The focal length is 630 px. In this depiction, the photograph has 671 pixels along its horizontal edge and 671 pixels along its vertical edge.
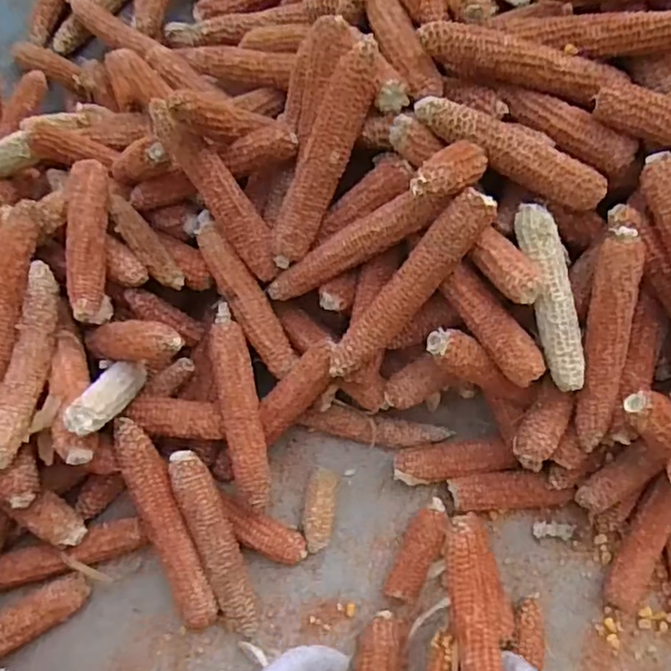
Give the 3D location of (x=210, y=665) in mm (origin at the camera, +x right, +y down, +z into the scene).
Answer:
(-106, 283, 541)

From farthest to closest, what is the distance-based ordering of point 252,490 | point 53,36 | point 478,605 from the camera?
point 53,36, point 252,490, point 478,605

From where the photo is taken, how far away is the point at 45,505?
0.544 metres

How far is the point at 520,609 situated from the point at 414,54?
0.456m

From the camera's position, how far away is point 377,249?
1.615 ft

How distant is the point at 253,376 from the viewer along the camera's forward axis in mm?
547

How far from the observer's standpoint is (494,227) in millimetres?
482

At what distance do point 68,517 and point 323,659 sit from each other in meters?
0.272

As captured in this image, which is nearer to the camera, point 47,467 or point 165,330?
point 165,330

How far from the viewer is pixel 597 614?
1.700 ft

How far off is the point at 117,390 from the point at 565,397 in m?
0.352

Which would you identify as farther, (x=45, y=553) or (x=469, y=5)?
(x=45, y=553)

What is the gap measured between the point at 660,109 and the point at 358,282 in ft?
0.849

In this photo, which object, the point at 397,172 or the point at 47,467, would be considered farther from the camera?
the point at 47,467

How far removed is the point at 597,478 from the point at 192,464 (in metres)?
0.337

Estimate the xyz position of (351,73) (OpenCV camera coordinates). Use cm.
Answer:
(1.2, -19.0, 46.1)

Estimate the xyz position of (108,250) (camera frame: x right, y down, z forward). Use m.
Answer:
(-0.192, -0.072, 0.557)

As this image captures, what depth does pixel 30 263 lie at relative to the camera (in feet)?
1.770

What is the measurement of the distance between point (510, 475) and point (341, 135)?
0.317m

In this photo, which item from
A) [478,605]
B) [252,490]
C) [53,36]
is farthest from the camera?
[53,36]

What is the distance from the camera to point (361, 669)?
504 mm

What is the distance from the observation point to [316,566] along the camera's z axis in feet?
1.848

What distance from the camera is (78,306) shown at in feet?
1.698
